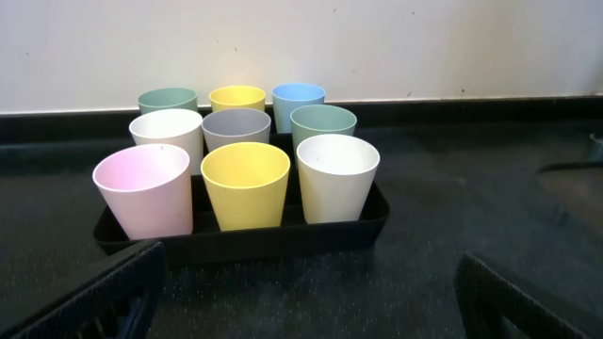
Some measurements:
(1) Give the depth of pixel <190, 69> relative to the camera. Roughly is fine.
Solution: ~45 cm
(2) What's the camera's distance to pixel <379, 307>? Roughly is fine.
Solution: ~25 cm
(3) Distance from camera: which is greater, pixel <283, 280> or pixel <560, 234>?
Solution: pixel <560, 234>
